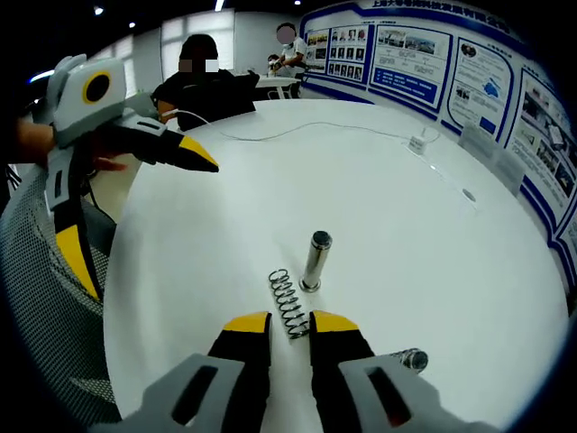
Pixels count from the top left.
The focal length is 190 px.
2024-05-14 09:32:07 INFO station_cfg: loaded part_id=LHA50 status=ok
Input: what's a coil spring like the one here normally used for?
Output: It stores energy when compressed and pushes back to return parts to position.
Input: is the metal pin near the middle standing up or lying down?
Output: It's standing upright.
Input: Quick one: depth of the spring at pixel (288, 305)? A rough figure will do.
Output: 0.13 m.
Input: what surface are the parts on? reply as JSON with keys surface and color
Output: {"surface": "table", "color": "white"}
Input: distance from camera to the upright metal pin at pixel (315, 261)? A rough figure will do.
Output: 0.11 m.
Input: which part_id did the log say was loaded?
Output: LHA50
